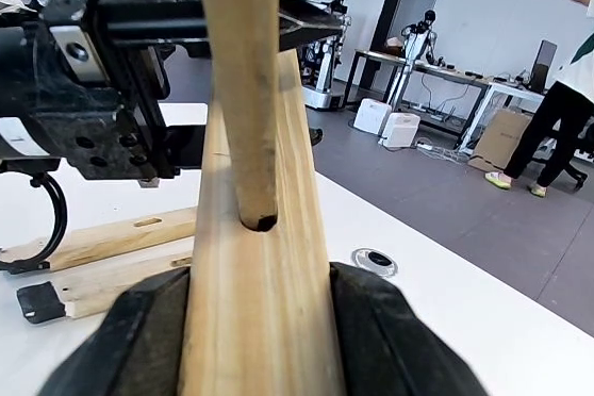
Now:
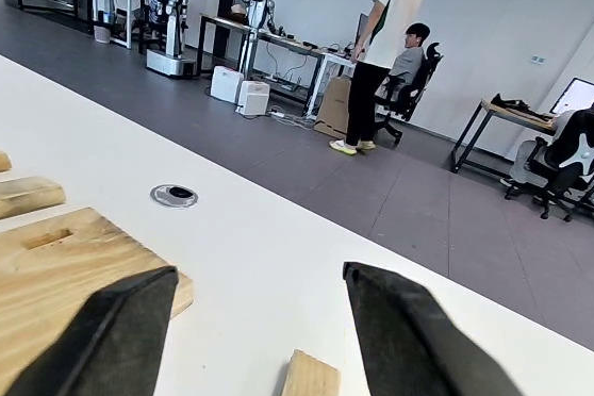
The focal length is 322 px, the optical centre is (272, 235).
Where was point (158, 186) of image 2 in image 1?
[356, 250]
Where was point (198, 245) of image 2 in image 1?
hidden
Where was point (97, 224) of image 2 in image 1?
hidden
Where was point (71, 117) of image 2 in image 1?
hidden
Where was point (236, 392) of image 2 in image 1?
out of view
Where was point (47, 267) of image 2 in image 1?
hidden
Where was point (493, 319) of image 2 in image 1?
out of view
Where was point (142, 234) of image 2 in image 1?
hidden
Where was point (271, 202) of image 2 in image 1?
[479, 282]
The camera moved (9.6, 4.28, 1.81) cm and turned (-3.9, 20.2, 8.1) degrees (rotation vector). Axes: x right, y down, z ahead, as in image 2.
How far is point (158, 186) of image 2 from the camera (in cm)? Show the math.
In image 1: (356, 250)
Lens distortion: small
Corrected for the turn = (356, 250) rotated by (3.9, -20.2, -8.1) degrees = (241, 224)
Disparity in x = 241 − 158 = 83 px
Pixels from centre = 241 − 272 = -31 px
Depth = (focal length × move right − pixels from centre × move ahead) ÷ disparity = (322 × 9.6 − (-31) × 1.81) ÷ 83 = (3091.2 − (-56.11)) ÷ 83 = 3147.31 ÷ 83 = 37.9 cm
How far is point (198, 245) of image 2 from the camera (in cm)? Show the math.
In image 1: hidden, so can't triangulate
Depth by eye ≈ 31.2 cm
